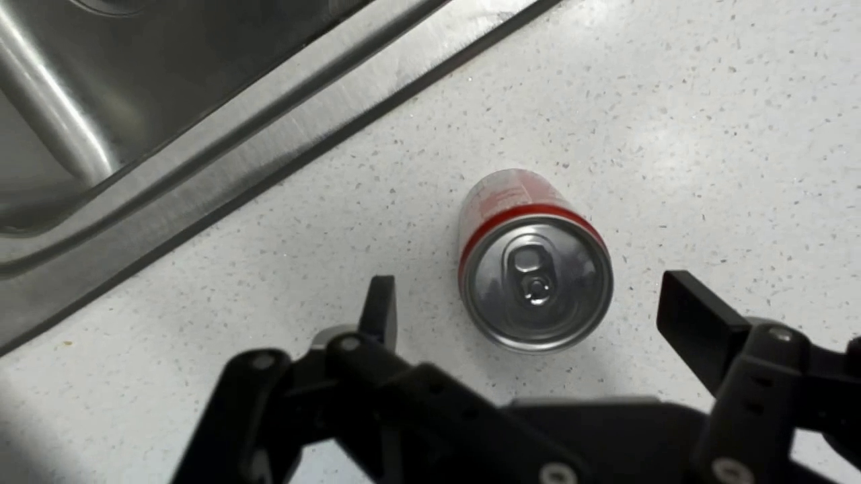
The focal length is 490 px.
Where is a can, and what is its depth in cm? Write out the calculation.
Pixel: (533, 264)
Edge pixels: (472, 319), (579, 213)
Size in pixels = √((579 - 472)² + (319 - 213)²) = 151 px
Actual size ≈ 5.6 cm
Distance = focal length × actual size / size in pixels = 490 × 5.6 / 151 = 18.2 cm
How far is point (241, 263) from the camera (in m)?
0.298
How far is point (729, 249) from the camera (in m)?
0.287
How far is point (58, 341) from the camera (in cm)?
31.9
